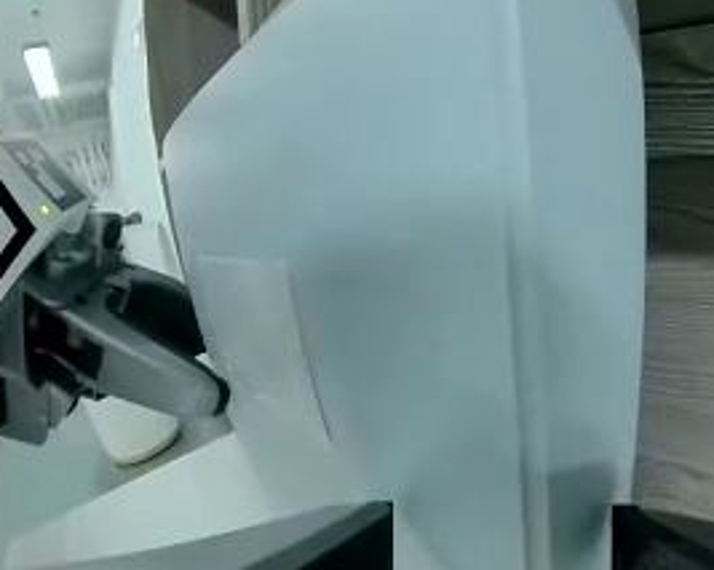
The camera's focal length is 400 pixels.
Prompt: Determine whether the spot at (x=340, y=475) is positioned farther from the camera than the slab at (x=418, y=247).
Response: Yes.

Prompt: Determine whether the spot at (x=183, y=14) is positioned farther from the camera than the spot at (x=276, y=552).
Response: Yes.

Prompt: Determine whether the spot at (x=477, y=367) is positioned farther from the camera than the spot at (x=675, y=496).
Response: No.

Prompt: Determine whether the spot at (x=386, y=325) is positioned farther from the camera than the spot at (x=129, y=341).
Response: No.

